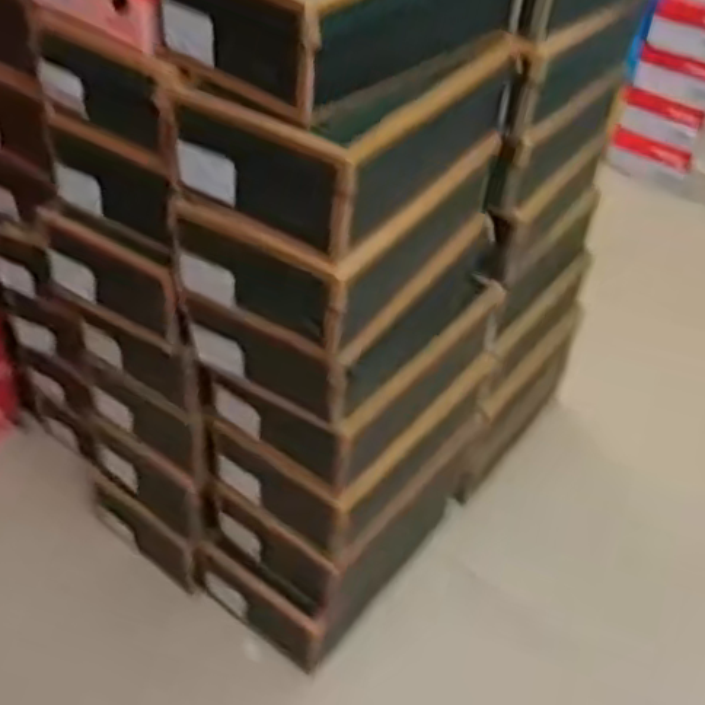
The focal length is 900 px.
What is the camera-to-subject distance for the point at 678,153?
211.9 centimetres

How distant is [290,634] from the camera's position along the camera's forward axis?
1.153 metres

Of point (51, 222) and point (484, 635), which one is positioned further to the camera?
point (484, 635)

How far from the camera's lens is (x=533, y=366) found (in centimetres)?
137.8

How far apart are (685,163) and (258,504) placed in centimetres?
151.5

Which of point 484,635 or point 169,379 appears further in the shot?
point 484,635

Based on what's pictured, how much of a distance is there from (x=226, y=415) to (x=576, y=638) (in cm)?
74.3

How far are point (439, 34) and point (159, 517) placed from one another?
2.424ft

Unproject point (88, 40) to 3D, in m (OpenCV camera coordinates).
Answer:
(-0.250, -0.295, 0.816)

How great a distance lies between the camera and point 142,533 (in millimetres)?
1241

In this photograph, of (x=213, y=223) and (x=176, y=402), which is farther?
(x=176, y=402)

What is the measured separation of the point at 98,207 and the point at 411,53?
38.1 centimetres

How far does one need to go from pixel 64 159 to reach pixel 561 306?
79.0cm

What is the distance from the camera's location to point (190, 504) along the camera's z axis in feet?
3.871

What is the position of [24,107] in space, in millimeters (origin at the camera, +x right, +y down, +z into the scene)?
(-374, -280, 995)

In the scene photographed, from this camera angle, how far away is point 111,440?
1222 millimetres

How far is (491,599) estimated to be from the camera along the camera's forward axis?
1391 mm

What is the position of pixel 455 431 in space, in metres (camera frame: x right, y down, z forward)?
(0.137, 0.101, 1.214)

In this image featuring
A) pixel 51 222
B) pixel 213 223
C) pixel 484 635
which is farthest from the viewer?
pixel 484 635

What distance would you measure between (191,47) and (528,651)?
42.29 inches

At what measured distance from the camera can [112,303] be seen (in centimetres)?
101.6

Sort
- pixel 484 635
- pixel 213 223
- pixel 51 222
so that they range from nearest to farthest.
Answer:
pixel 213 223
pixel 51 222
pixel 484 635

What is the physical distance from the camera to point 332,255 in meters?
0.745
